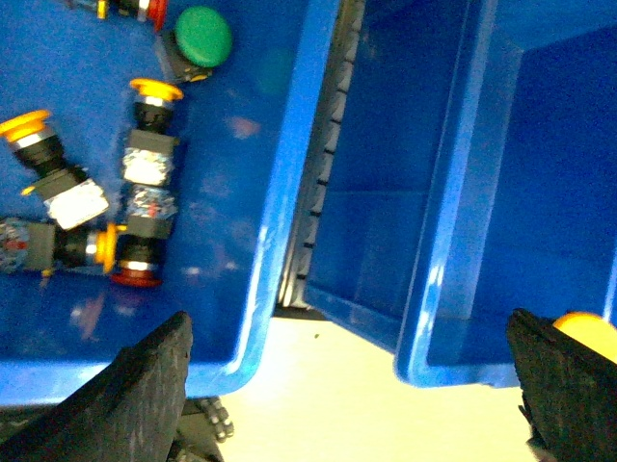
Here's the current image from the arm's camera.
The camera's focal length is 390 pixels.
(1) Say whether the arm needs to shift left or right to align with the big blue bin at (69,64).
Solution: left
(2) Say whether the arm needs to shift left or right to align with the yellow clip at (148,87).
Solution: left
(3) Given the gripper's current pointing direction, how far ahead of the fingertips is the yellow clip at (148,87), in centimeters?
Solution: 21
(4) Forward distance along the gripper's axis, fingertips to the big blue bin at (69,64), in centimeters?
Solution: 22
